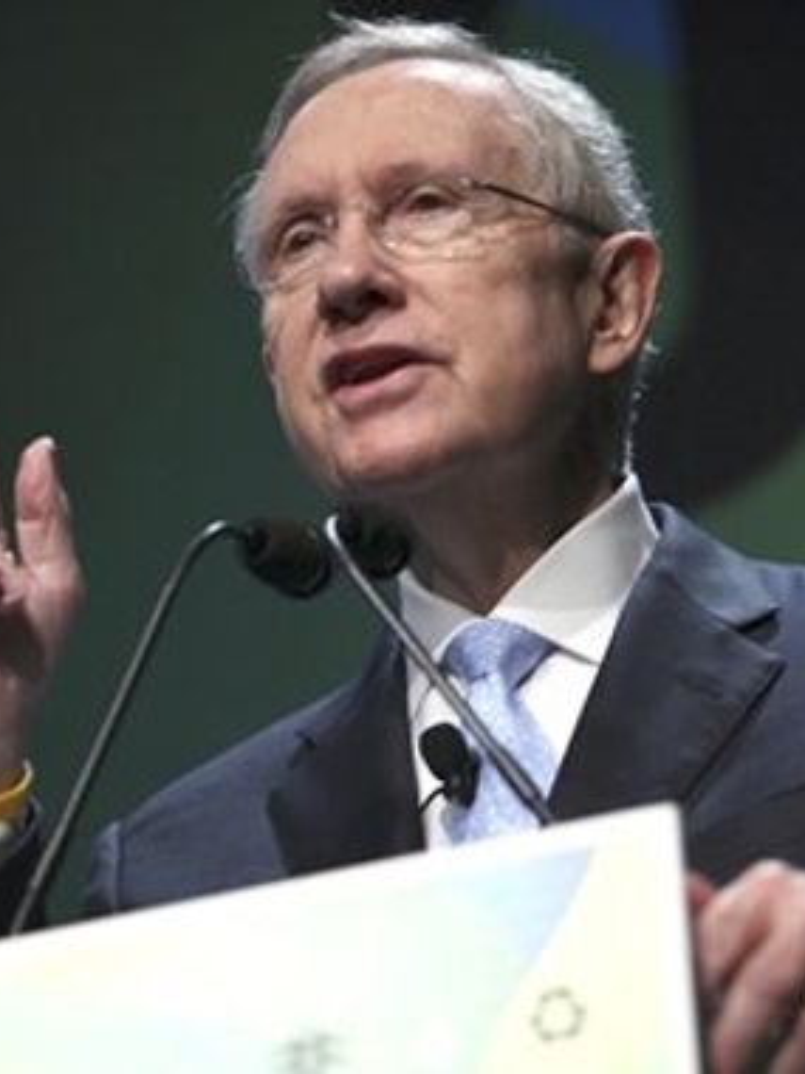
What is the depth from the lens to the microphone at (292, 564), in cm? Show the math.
Edge pixels: (240, 557), (333, 558)
True span parallel to the image plane ≈ 3.6 cm
Span in the image = √((333 - 240)² + (558 - 557)²) = 93 px
Focal length ≈ 10070 px
Distance from the camera = focal length · true span / span in the image = 10070 · 3.6 / 93 = 389.8 cm
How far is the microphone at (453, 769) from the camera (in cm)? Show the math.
Edge pixels: (449, 722), (449, 803)
True span parallel to the image plane ≈ 3.2 cm
Span in the image = 803 - 722 = 81 px
Distance from the camera = focal length · true span / span in the image = 10070 · 3.2 / 81 = 397.8 cm
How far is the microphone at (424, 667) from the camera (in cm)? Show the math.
Edge pixels: (327, 516), (544, 825)
True span parallel to the image plane ≈ 14.5 cm
Span in the image = √((544 - 327)² + (825 - 516)²) = 378 px
Distance from the camera = focal length · true span / span in the image = 10070 · 14.5 / 378 = 386.3 cm
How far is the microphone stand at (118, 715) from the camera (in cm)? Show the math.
Edge pixels: (227, 522), (11, 924)
True span parallel to the image plane ≈ 17.4 cm
Span in the image = √((227 - 11)² + (924 - 522)²) = 456 px
Distance from the camera = focal length · true span / span in the image = 10070 · 17.4 / 456 = 384.2 cm
